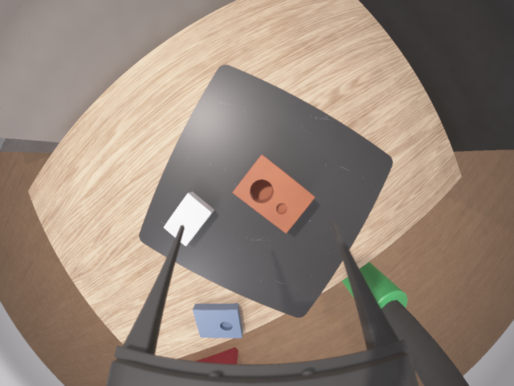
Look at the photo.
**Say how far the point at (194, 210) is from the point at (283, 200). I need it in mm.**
130 mm

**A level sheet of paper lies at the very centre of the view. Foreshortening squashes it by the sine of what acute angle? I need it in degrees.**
84°

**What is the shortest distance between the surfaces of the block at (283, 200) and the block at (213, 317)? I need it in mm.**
163 mm

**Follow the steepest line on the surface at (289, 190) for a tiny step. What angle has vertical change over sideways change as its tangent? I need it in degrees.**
0°

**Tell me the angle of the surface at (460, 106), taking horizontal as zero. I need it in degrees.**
90°

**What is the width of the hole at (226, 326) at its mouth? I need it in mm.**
22 mm

